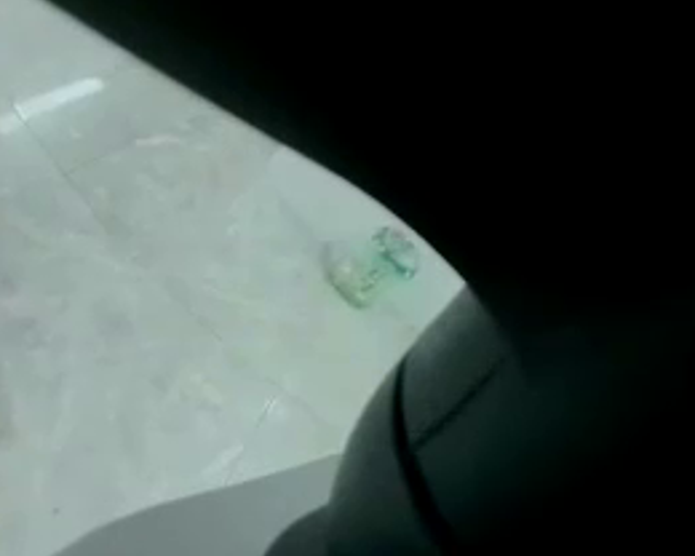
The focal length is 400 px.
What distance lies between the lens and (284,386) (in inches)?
24.77

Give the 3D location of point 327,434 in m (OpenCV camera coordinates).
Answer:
(-0.039, 0.236, 0.634)

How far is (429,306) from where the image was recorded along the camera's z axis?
2.721 feet

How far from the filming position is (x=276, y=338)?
0.660 m

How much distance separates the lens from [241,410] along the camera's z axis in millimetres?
569

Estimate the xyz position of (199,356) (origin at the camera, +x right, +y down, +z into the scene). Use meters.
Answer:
(-0.197, 0.103, 0.567)

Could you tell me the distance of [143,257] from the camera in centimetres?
57.4

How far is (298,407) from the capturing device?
0.625 metres

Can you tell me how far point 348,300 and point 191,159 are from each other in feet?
1.201

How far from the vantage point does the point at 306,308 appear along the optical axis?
0.724 m

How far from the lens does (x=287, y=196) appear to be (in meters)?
0.809

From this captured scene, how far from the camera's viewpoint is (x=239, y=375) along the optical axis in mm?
592

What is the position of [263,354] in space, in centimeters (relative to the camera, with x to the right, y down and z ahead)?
(-12.5, 11.0, 63.1)
